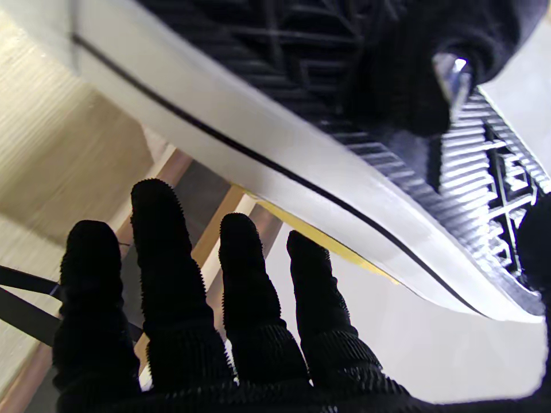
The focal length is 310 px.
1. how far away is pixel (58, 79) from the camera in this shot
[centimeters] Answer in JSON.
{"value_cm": 22.7}
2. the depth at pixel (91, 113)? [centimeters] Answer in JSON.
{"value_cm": 28.4}
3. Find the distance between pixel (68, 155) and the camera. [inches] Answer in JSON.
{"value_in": 11.0}
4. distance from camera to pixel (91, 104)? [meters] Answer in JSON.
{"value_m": 0.277}
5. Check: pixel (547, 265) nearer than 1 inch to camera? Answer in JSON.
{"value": false}
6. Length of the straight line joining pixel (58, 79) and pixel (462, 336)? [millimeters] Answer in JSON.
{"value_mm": 575}
